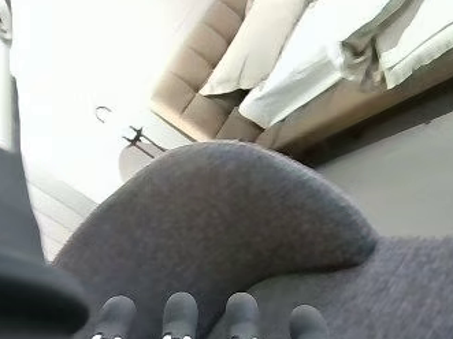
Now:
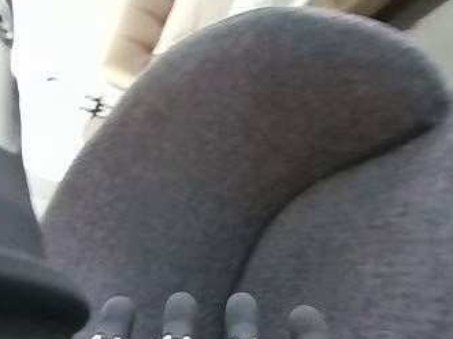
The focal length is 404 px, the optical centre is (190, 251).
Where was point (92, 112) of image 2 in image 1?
[131, 142]
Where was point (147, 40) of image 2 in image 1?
[196, 80]
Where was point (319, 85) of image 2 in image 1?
[279, 211]
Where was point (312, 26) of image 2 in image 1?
[275, 173]
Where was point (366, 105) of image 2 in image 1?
[312, 236]
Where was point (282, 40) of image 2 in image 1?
[254, 175]
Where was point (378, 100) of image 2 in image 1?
[320, 235]
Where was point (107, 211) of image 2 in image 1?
[108, 261]
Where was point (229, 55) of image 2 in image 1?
[216, 172]
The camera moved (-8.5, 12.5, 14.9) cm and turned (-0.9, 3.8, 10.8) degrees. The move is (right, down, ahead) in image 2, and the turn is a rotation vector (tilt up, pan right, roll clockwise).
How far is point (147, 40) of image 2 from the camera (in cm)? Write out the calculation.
Same point in image 1: (196, 80)
Lens distortion: small
Without the rotation = (196, 80) rotated by (0.9, -3.8, -10.8) degrees = (136, 76)
Shift in y = 76 - 40 = 36 px
Pixels from centre = 76 - 251 = -175 px
Depth = (focal length * move down - pixels from centre * move ahead) / shift = (404 * 12.5 - (-175) * 14.9) / 36 = (5050 - (-2607.5)) / 36 = 7657.5 / 36 = 212.7 cm
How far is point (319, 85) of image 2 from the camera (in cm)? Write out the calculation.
Same point in image 1: (279, 211)
Lens distortion: small
Without the rotation = (279, 211) rotated by (0.9, -3.8, -10.8) degrees = (242, 192)
Shift in y = 192 - 85 = 107 px
Pixels from centre = 192 - 251 = -59 px
Depth = (focal length * move down - pixels from centre * move ahead) / shift = (404 * 12.5 - (-59) * 14.9) / 107 = (5050 - (-879.1)) / 107 = 5929.1 / 107 = 55.4 cm
